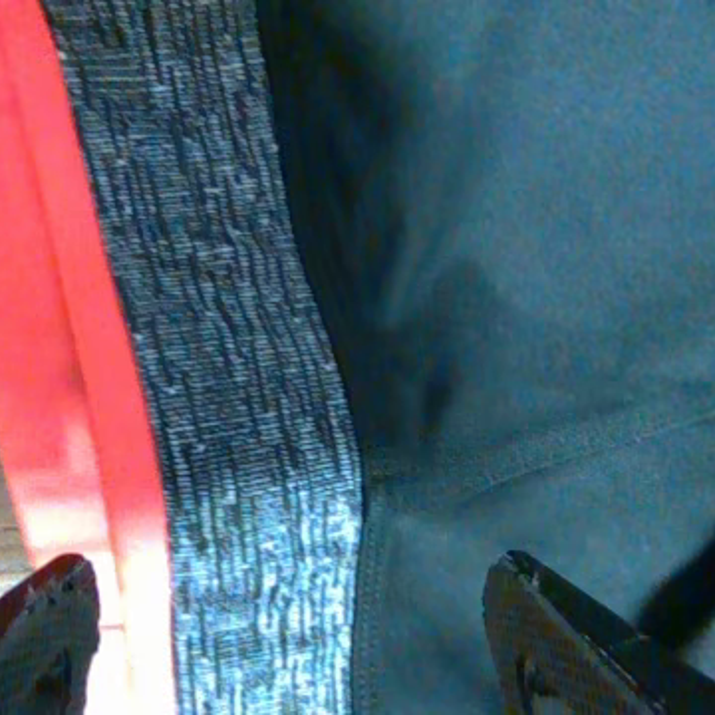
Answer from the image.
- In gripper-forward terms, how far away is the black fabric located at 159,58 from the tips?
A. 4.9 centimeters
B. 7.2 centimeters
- A.
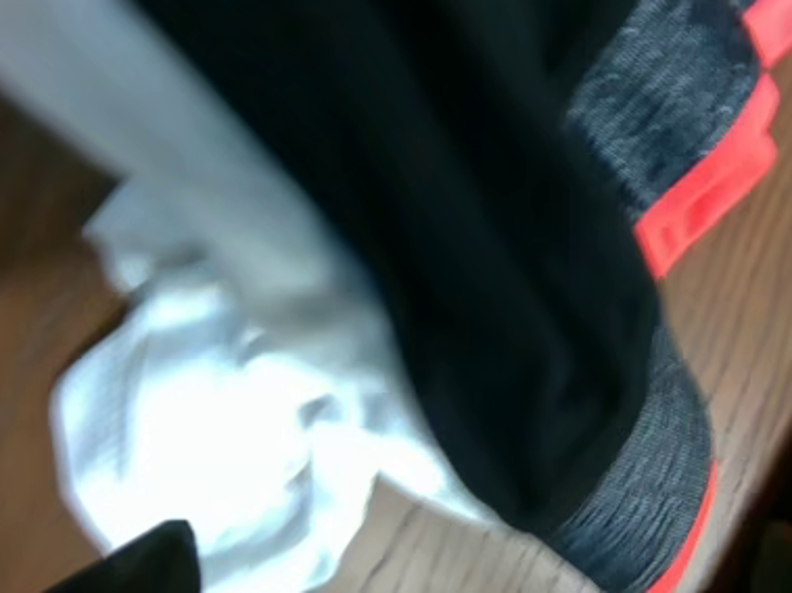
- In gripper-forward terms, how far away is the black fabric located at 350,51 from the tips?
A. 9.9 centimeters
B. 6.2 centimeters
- B.
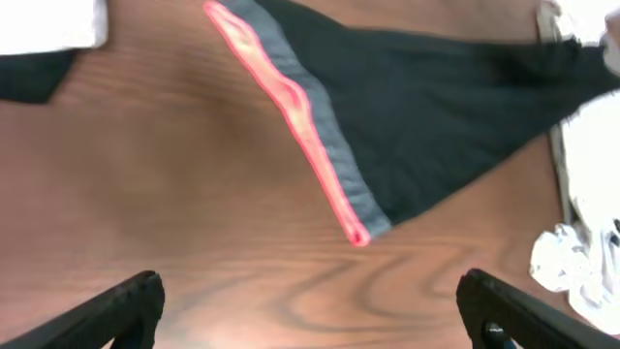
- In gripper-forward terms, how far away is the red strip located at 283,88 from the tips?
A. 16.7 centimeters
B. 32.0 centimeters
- B.
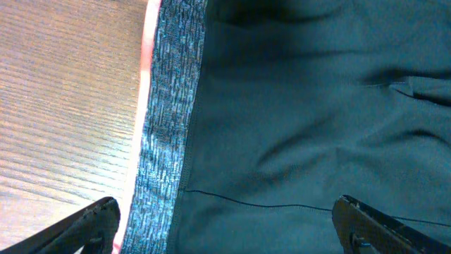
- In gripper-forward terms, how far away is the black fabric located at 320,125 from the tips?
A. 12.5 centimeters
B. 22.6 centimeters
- A.
